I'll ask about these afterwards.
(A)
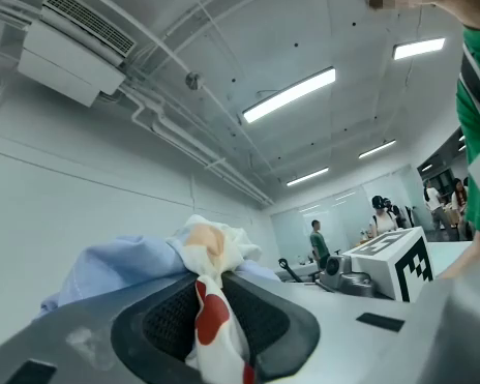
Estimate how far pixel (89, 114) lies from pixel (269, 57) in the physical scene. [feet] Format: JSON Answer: {"answer_ft": 7.9}
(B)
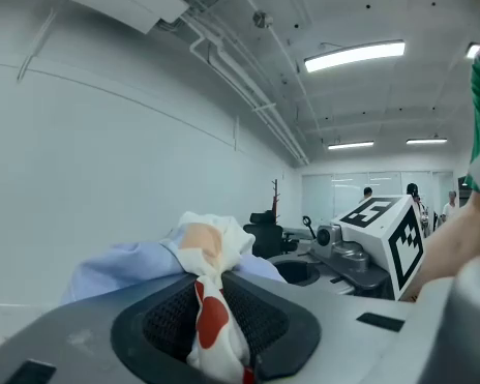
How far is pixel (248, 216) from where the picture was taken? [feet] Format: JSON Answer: {"answer_ft": 8.9}
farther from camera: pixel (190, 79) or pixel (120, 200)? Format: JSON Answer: {"answer": "pixel (190, 79)"}
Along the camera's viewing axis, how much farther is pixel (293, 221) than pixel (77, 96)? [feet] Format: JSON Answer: {"answer_ft": 13.7}
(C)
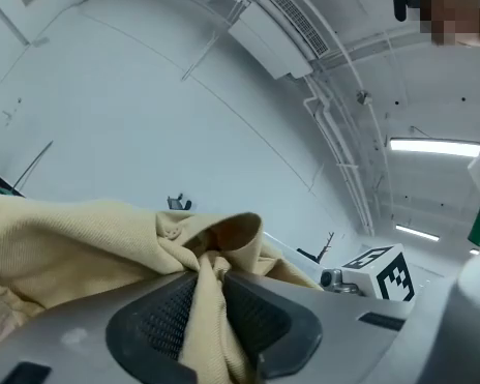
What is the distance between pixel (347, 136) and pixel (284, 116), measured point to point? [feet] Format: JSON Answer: {"answer_ft": 5.2}
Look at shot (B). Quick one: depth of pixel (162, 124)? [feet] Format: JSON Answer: {"answer_ft": 4.5}
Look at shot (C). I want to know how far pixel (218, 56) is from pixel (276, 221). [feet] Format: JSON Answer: {"answer_ft": 7.9}
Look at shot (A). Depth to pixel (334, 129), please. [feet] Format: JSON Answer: {"answer_ft": 12.8}
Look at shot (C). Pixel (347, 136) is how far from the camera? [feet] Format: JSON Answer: {"answer_ft": 9.2}
